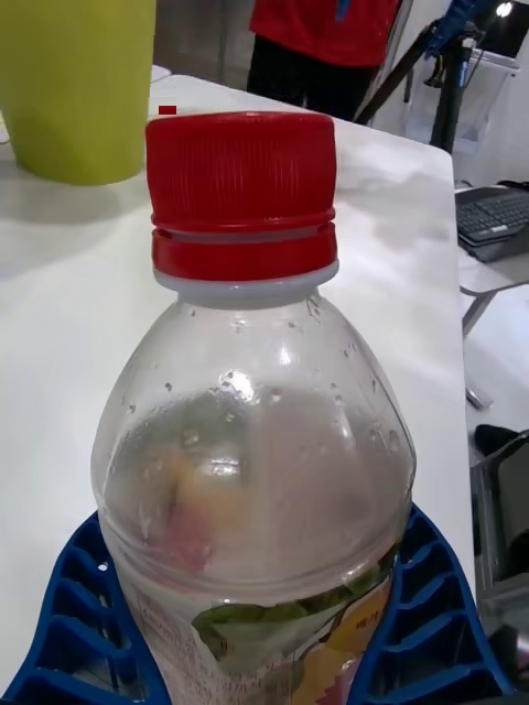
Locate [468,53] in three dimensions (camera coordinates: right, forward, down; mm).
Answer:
(565, 1177, -827)

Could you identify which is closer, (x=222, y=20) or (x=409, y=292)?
(x=409, y=292)

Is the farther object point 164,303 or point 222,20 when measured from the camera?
point 222,20

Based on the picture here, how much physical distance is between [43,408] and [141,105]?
0.386 metres

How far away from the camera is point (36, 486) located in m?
0.260

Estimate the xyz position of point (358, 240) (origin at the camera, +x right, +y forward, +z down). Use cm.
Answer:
(12.0, 54.2, -14.3)

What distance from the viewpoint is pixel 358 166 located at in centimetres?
71.2

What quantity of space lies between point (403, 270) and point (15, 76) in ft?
1.502

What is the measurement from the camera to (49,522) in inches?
9.69

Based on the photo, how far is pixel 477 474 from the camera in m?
0.583

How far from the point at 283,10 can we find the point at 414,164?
0.901 metres

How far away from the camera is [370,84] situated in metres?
1.482

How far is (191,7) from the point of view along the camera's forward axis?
2906 mm

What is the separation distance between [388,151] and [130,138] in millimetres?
492

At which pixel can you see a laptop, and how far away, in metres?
(495, 216), 1.010 metres

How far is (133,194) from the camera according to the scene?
20.54 inches

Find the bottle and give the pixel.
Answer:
(254, 495)

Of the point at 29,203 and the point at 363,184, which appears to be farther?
the point at 363,184

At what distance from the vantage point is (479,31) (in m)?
1.173
